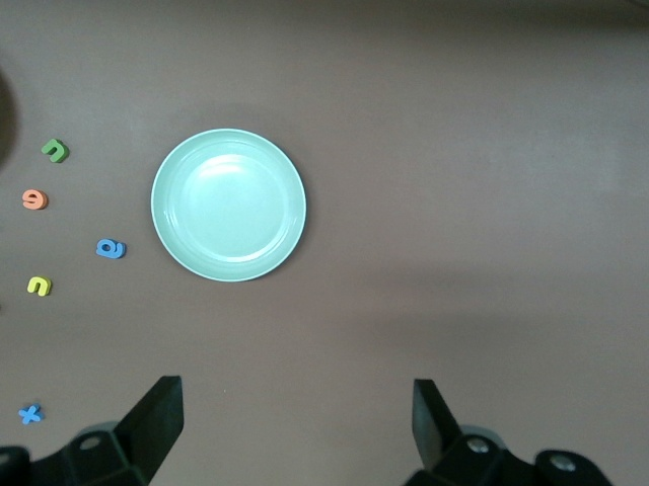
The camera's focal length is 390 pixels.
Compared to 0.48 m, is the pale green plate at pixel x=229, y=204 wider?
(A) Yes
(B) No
B
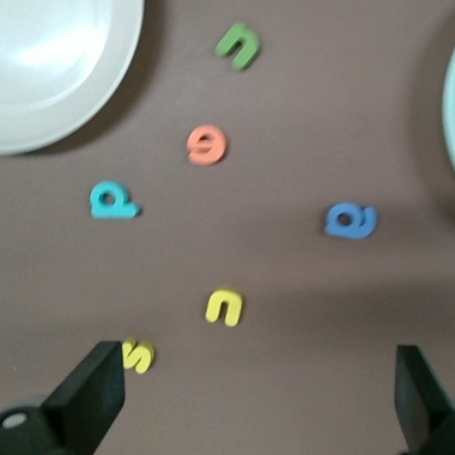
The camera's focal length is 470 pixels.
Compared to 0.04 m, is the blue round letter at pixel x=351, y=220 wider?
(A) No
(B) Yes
A
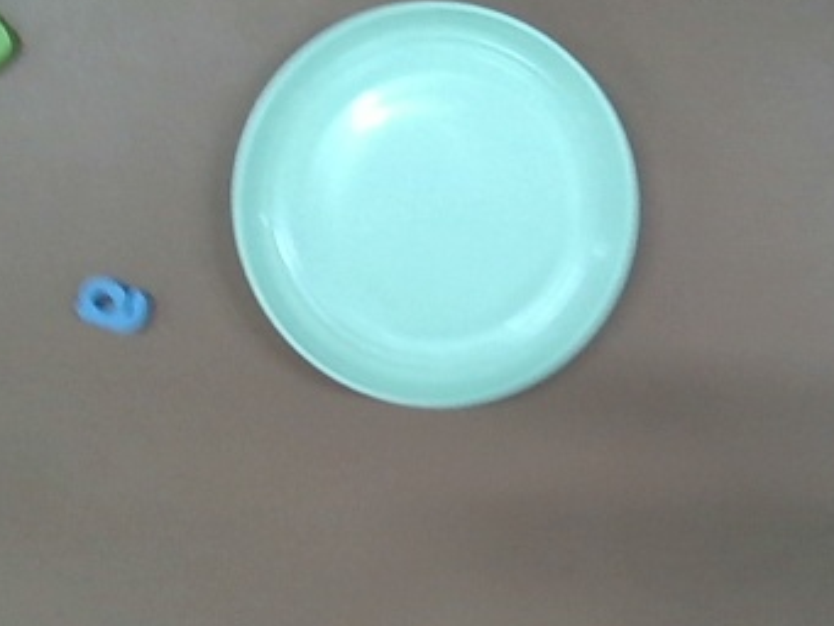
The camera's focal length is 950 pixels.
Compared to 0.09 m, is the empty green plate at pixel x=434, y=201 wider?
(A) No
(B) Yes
B
